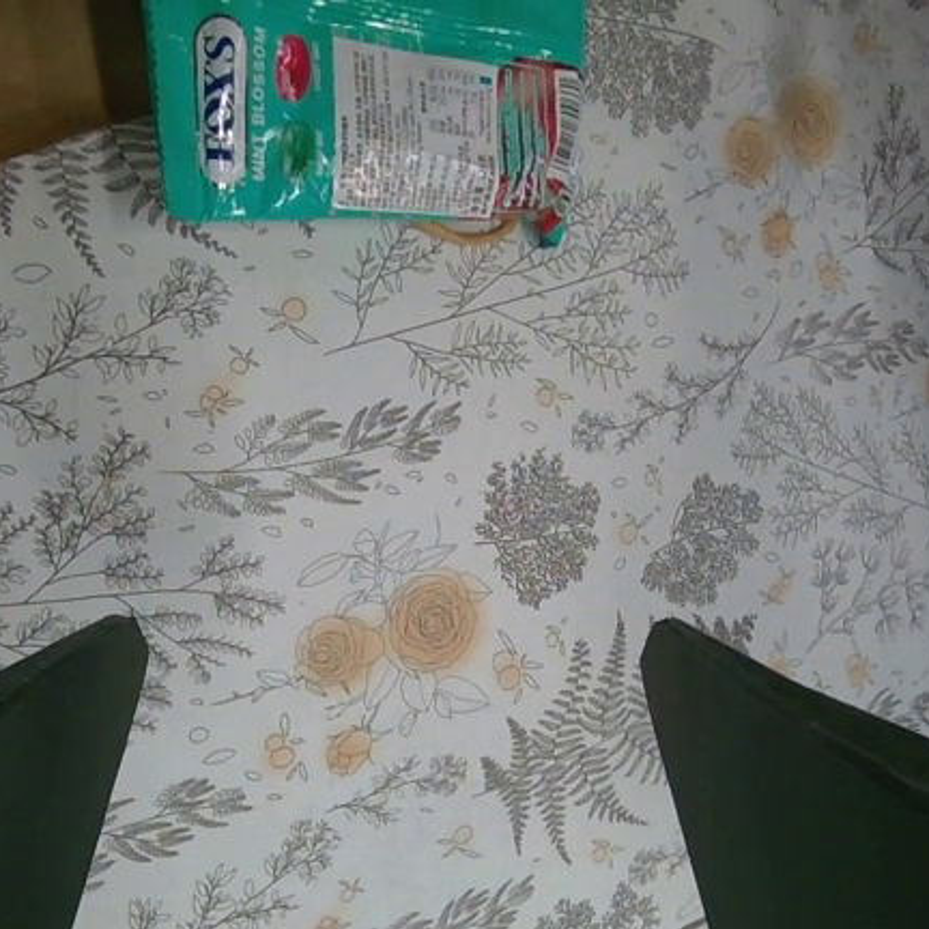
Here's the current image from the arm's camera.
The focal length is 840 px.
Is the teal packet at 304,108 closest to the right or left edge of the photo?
left
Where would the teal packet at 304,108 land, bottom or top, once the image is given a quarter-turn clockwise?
top
